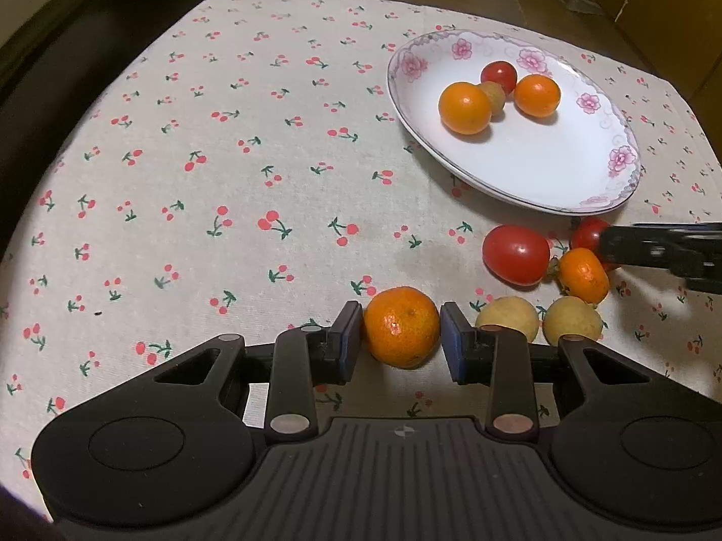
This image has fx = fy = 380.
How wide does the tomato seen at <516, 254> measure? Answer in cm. 3.6 cm or so.
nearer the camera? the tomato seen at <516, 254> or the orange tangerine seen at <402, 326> The orange tangerine sits closer.
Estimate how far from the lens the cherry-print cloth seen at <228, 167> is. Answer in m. Somewhere near 0.206 m.
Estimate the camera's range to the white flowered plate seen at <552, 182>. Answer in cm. Somewhere near 24.0 cm.
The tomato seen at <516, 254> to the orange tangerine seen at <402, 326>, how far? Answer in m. Just about 0.075 m.
